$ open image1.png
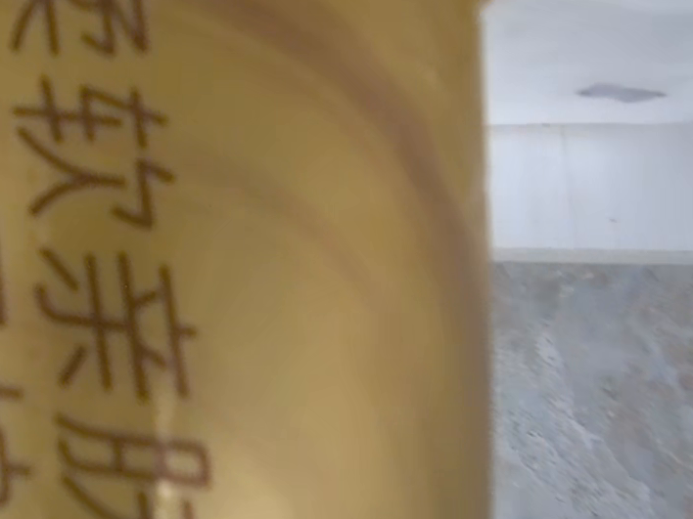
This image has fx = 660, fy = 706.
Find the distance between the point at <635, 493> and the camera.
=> 26.9 centimeters
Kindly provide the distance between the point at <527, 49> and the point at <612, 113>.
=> 5.2 centimeters
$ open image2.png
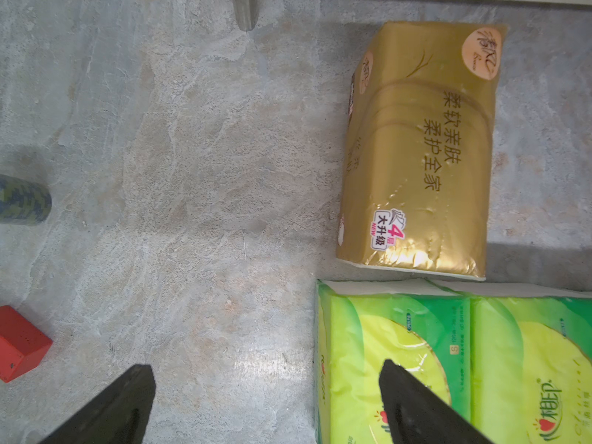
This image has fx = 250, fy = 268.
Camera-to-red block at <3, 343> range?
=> 17.9 centimeters
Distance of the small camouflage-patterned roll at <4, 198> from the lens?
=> 17.3 centimeters
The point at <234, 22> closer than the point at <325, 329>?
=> No
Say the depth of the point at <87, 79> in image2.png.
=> 22.0 centimeters
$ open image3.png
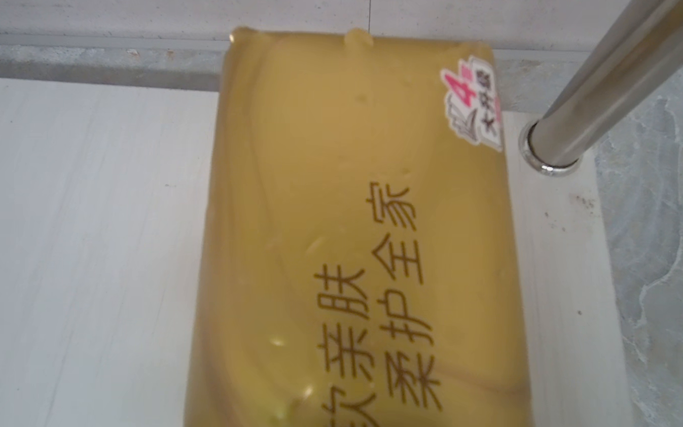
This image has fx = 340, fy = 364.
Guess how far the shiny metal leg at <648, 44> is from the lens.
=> 10.8 centimeters
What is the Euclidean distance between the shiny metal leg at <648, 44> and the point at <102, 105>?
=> 24.3 centimeters
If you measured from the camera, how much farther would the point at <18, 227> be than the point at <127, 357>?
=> 2.6 centimeters
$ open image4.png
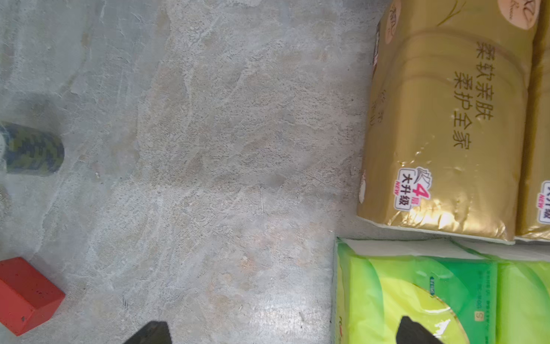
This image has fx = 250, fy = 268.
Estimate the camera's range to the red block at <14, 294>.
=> 21.1 centimeters
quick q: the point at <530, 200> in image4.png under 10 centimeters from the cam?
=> No
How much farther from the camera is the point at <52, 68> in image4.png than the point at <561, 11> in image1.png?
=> 11.1 centimeters
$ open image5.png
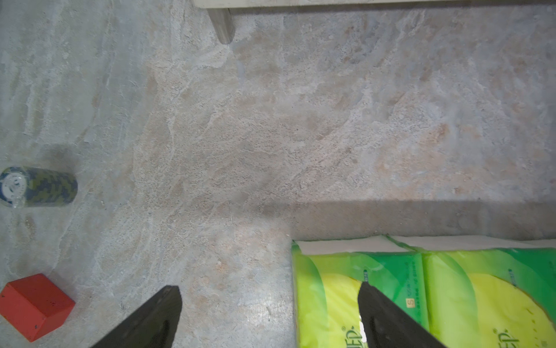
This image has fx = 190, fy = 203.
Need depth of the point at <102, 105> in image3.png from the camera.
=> 19.4 centimeters
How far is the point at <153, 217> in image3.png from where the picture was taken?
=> 16.7 centimeters
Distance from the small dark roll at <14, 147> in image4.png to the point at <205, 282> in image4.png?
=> 17.8 centimeters
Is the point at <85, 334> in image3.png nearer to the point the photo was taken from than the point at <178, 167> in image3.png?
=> Yes
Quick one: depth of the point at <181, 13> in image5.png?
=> 24.0 centimeters
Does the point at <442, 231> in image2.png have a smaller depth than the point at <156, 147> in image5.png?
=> Yes
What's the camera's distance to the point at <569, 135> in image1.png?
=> 20.1 centimeters
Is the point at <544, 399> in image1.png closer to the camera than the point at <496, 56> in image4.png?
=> No
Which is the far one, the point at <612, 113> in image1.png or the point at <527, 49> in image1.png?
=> The point at <612, 113> in image1.png
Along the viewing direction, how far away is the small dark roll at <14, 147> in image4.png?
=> 20.3 centimeters
